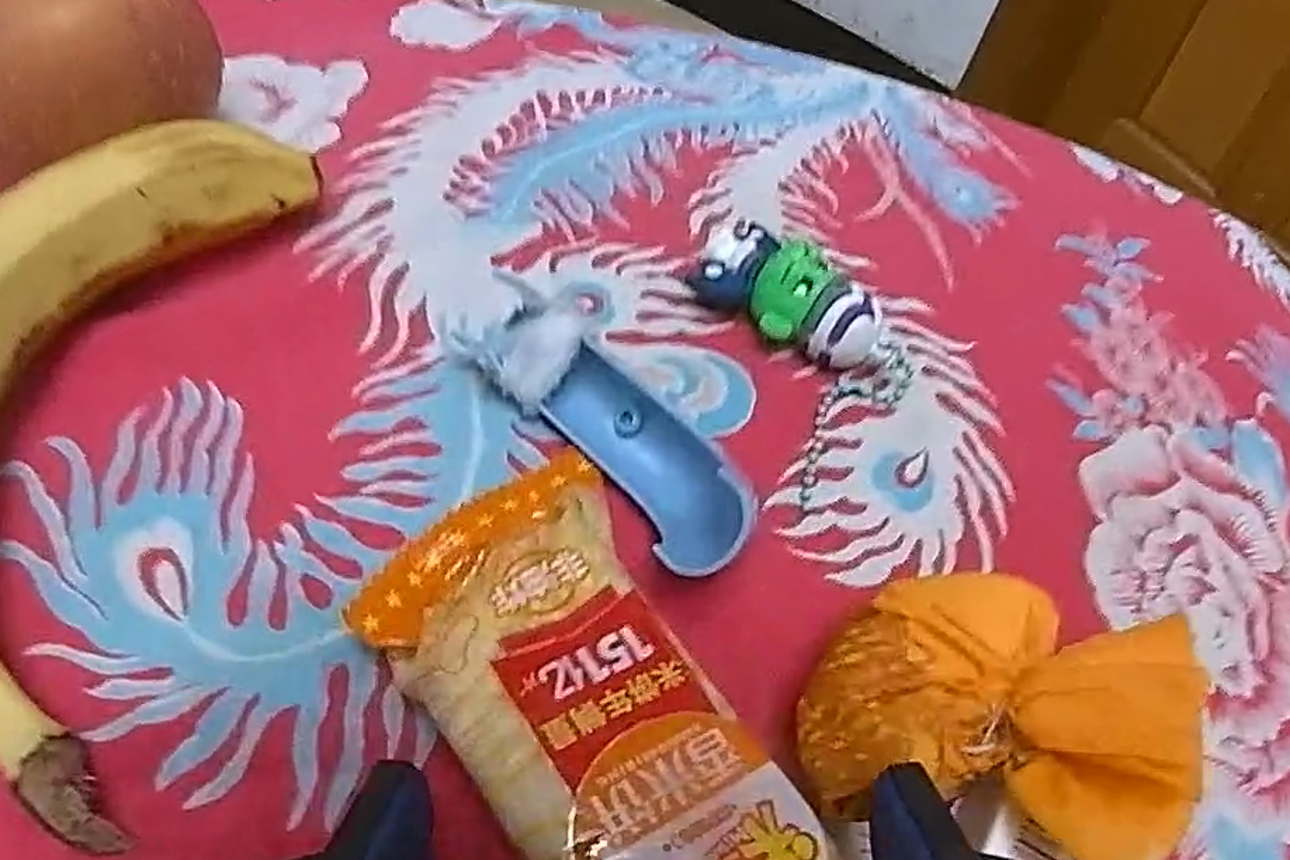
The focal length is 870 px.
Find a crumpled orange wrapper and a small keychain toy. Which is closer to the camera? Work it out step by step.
Crumpled orange wrapper: at (1008, 708), depth ≈ 12.8 cm
Small keychain toy: at (797, 301), depth ≈ 18.2 cm
Compare the depths: 12.8 < 18.2
Closer to the camera: crumpled orange wrapper
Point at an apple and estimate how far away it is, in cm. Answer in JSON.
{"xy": [87, 48], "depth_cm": 13.9}
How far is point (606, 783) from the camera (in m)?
0.113
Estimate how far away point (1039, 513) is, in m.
0.185
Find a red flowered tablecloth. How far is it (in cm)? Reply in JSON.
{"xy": [952, 413], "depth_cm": 19.5}
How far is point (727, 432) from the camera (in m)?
0.177
